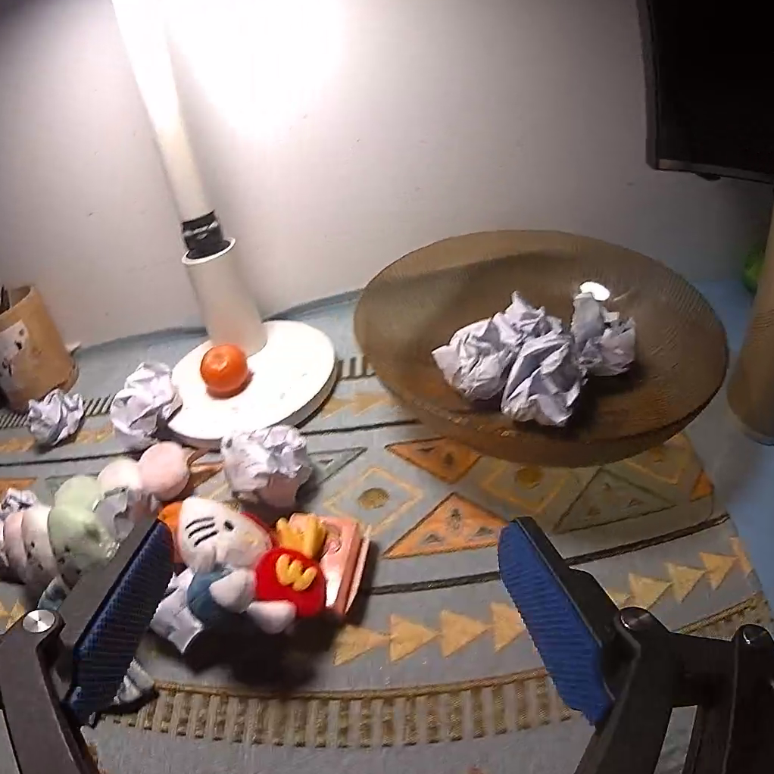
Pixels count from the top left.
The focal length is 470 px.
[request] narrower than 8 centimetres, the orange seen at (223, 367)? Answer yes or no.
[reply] yes
